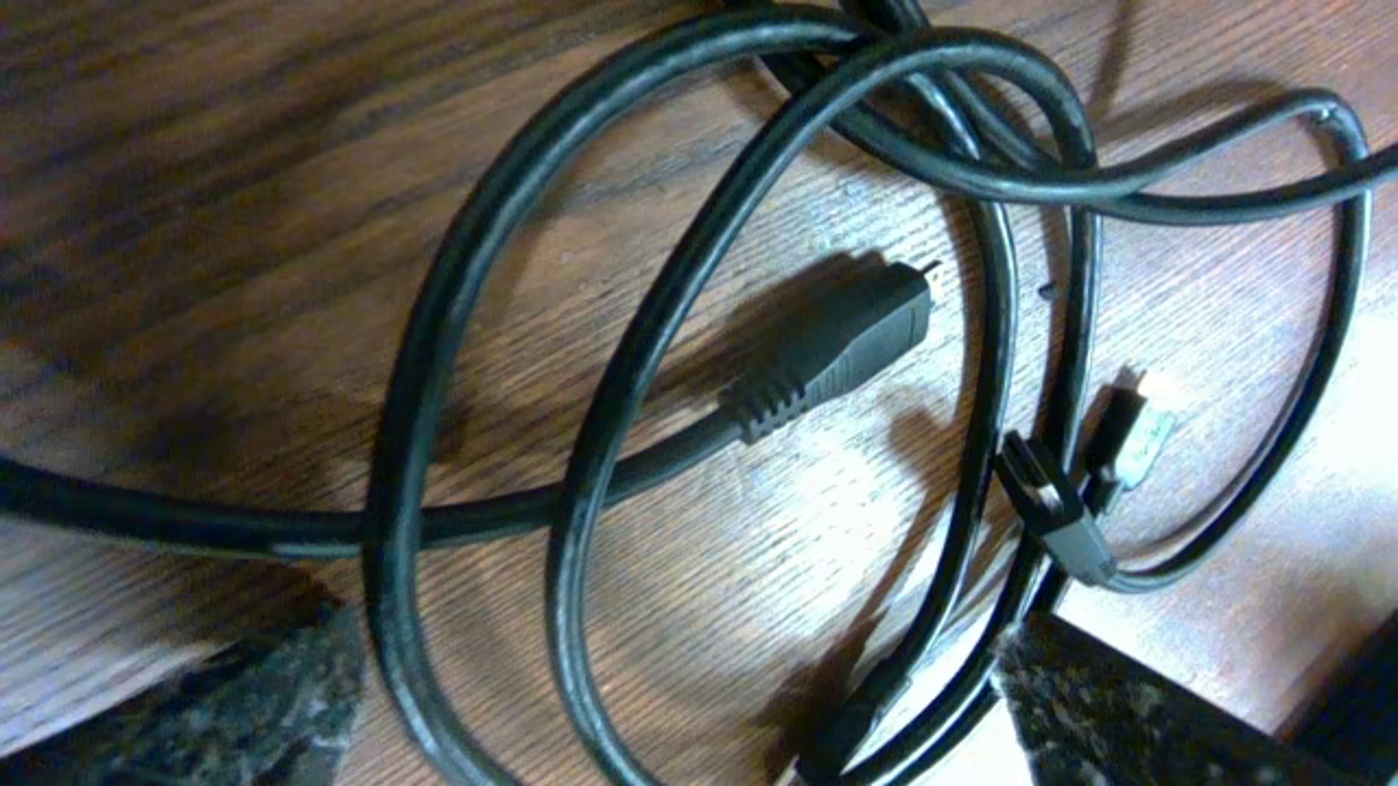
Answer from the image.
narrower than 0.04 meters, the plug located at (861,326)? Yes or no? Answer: yes
